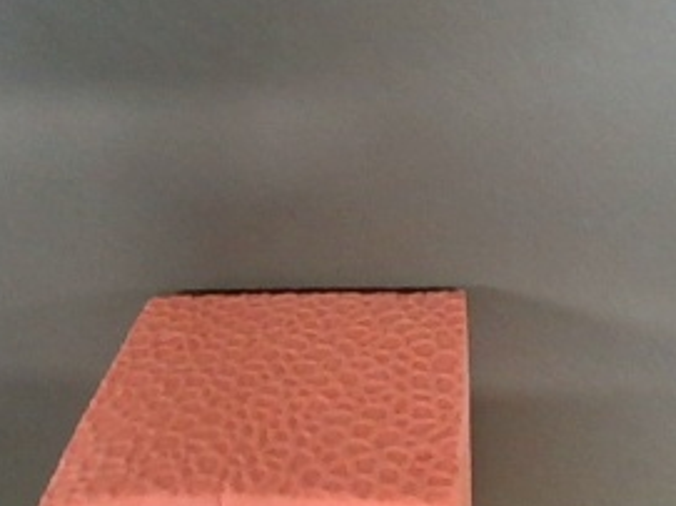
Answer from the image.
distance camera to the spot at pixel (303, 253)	18.0 cm
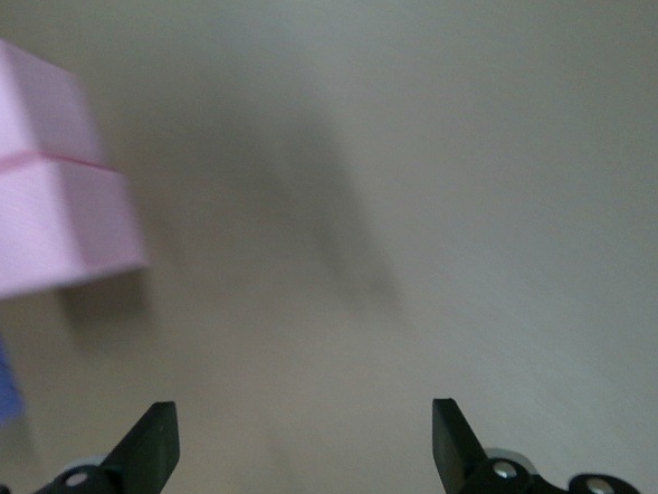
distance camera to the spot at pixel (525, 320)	25.2 cm
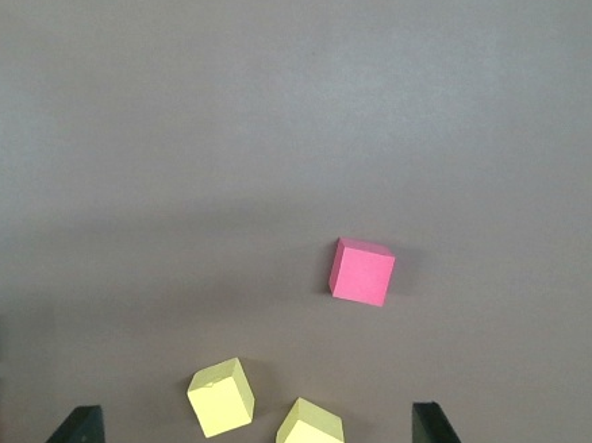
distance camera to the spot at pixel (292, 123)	62.5 cm
